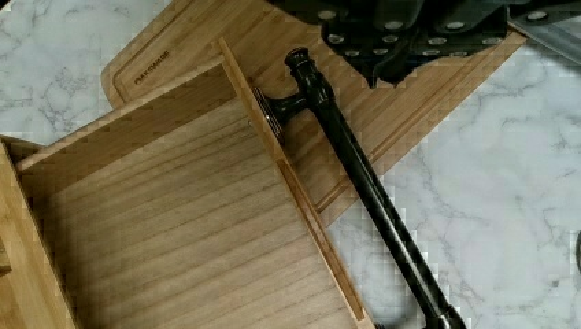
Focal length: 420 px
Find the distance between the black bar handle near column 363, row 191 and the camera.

about 0.362 m

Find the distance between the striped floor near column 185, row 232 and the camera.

about 0.427 m

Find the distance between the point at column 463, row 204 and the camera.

about 0.426 m

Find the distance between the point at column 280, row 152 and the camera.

about 0.343 m

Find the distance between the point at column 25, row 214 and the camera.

about 0.339 m

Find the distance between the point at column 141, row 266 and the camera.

about 0.428 m

